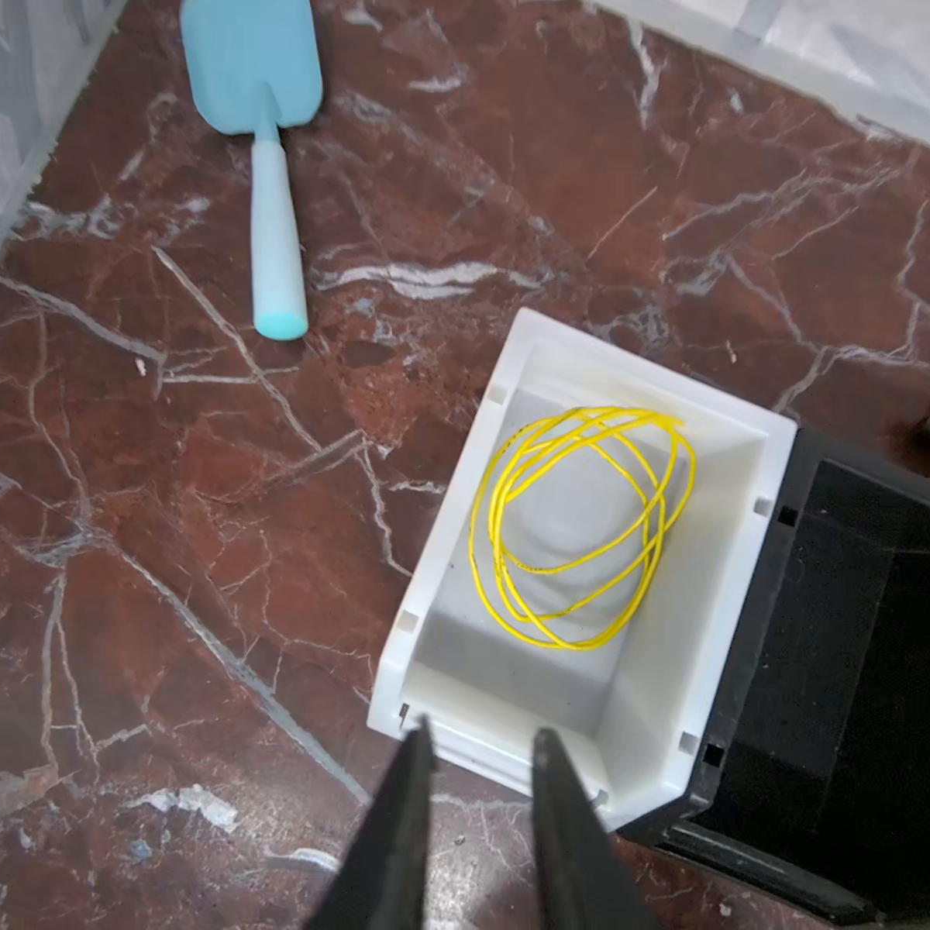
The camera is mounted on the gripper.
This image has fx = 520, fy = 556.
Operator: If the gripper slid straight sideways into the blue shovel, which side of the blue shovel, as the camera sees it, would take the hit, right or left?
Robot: right
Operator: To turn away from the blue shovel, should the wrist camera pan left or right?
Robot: right
